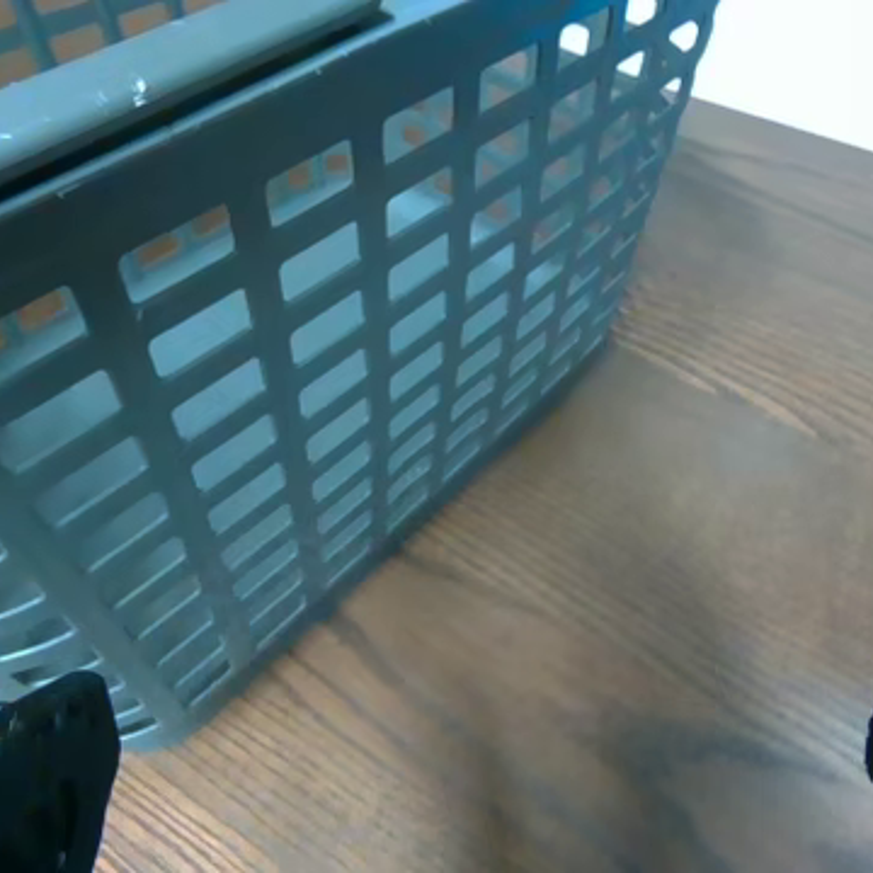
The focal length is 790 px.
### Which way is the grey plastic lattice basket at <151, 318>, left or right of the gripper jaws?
Left

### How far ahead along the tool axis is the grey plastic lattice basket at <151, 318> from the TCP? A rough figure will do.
9 centimetres

